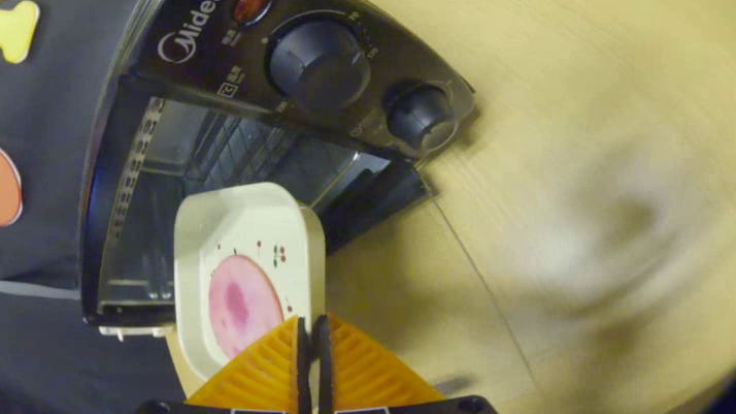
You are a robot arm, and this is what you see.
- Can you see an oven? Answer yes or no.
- Yes.
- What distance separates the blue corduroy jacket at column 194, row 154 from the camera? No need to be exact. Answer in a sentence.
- There isn't a blue corduroy jacket in this view.
